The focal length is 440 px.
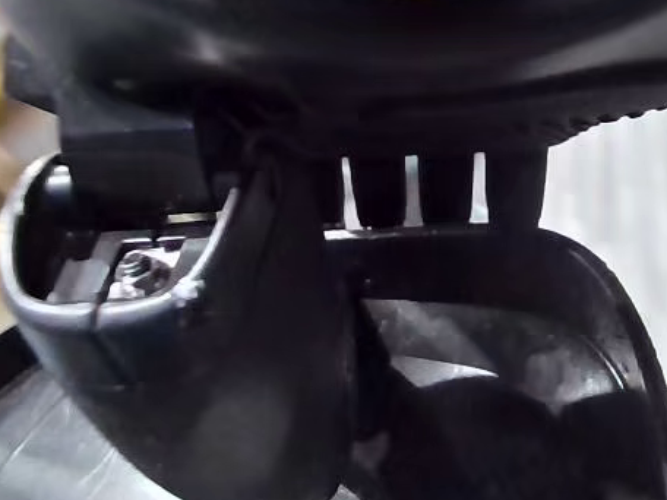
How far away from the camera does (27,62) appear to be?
0.066 meters

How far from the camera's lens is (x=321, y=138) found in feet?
0.222

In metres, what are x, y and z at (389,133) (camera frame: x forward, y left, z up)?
(0.067, -0.009, 0.018)

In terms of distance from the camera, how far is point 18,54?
6.8 cm

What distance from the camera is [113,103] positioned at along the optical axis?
59mm

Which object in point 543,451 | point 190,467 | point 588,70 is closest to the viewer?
point 588,70

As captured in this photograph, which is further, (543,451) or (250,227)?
(543,451)

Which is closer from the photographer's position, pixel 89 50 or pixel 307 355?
pixel 89 50

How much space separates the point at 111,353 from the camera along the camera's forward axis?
0.056 m

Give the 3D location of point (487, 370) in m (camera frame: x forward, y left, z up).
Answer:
(0.132, -0.047, -0.036)

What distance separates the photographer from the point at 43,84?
6.7 centimetres

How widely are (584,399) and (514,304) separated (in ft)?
0.100

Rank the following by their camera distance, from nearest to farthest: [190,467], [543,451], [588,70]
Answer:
[588,70]
[190,467]
[543,451]

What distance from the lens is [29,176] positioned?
6.8cm

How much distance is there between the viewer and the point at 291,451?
0.267ft

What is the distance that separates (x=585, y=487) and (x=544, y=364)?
0.031 m

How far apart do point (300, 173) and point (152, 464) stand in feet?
0.176

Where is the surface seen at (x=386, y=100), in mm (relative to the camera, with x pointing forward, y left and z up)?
(57, -7, 20)

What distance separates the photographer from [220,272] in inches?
2.27

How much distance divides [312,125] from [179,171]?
1.9 cm

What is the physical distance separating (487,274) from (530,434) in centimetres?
4.6

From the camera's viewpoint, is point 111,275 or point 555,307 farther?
point 555,307
